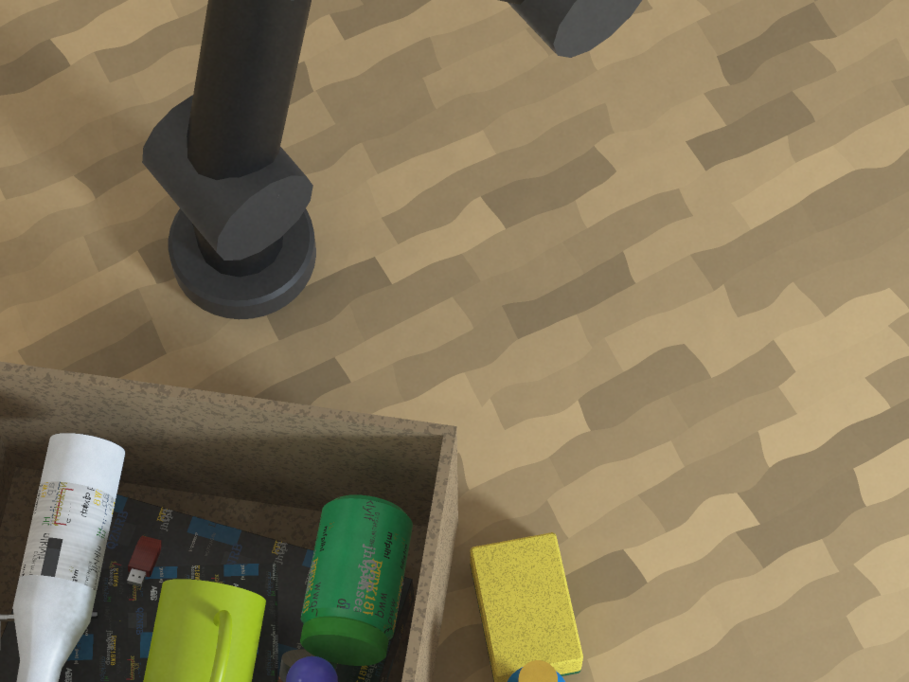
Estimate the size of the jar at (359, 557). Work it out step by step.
Real size ≈ 13.2 cm
Opposite edges: (339, 663), (372, 496)
Size in pixels = √((372 − 339)² + (663 − 496)²) = 170 px
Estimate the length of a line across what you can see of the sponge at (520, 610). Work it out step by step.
Real size ≈ 7.6 cm
Opposite edges: (481, 619), (570, 601)
Size in pixels = √((570 − 481)² + (619 − 601)²) = 91 px
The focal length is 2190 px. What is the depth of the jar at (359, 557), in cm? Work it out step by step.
Distance = focal length × real size / size in pixels = 2190 × 13.2 / 170 = 170.0 cm
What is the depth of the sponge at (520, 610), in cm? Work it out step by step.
Distance = focal length × real size / size in pixels = 2190 × 7.6 / 91 = 182.9 cm
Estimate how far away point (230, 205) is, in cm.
180.4
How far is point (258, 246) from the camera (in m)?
1.88
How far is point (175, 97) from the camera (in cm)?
207.6
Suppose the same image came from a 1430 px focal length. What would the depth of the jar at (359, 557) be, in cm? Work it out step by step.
Distance = focal length × real size / size in pixels = 1430 × 13.2 / 170 = 111.0 cm
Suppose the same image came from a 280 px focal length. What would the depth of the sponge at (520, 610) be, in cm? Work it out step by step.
Distance = focal length × real size / size in pixels = 280 × 7.6 / 91 = 23.4 cm
